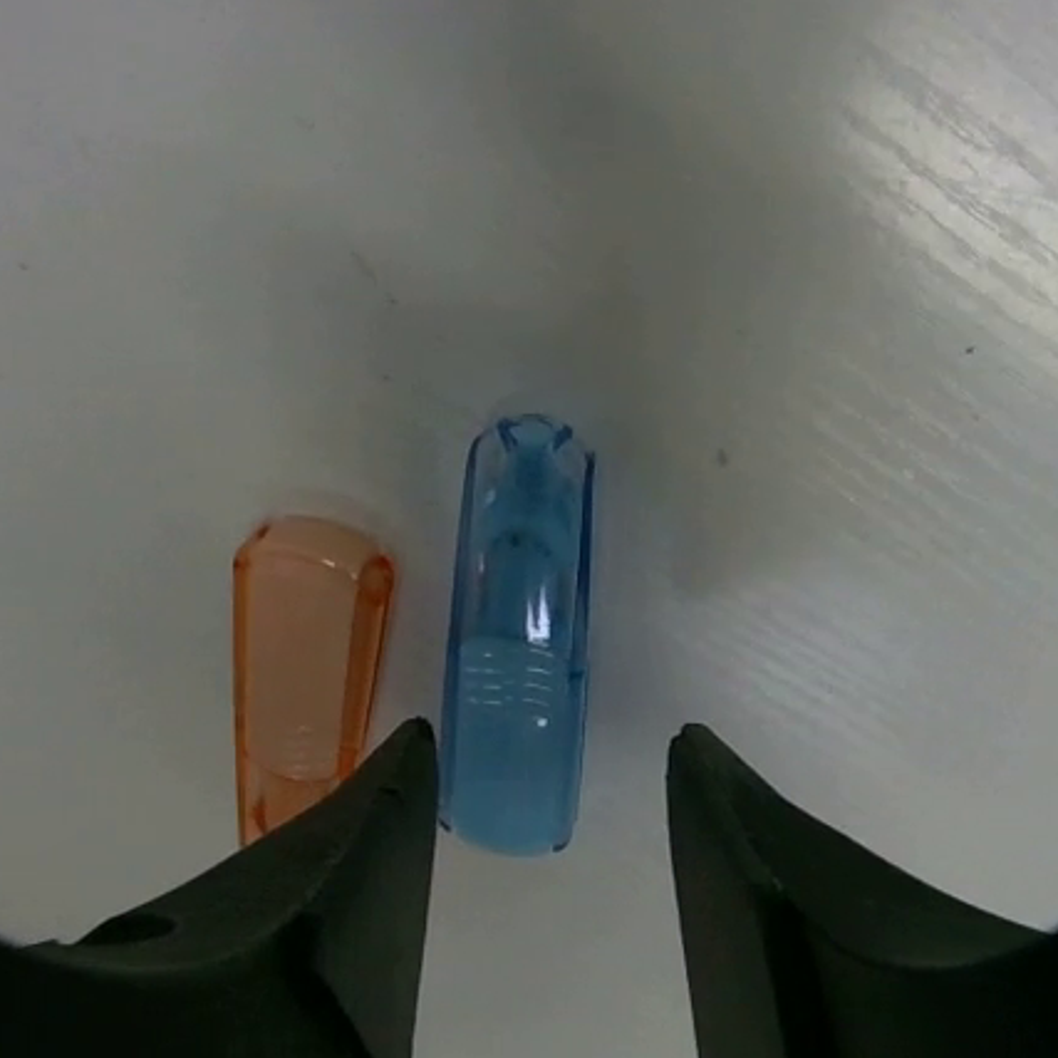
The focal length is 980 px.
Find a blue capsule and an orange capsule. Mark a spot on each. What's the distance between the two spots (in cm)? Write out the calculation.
Blue capsule: pixel (521, 642), depth ≈ 16.3 cm
Orange capsule: pixel (308, 667), depth ≈ 17.6 cm
Difference in the image plane ≈ 4.0 cm
Depth difference = 17.6 − 16.3 = 1.3 cm
Total distance = √(difference in the image plane² + depth difference²) = √(4.0² + 1.3²) = 4.2 cm
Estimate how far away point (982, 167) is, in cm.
13.1
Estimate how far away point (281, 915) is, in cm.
7.7
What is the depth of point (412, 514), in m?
0.168
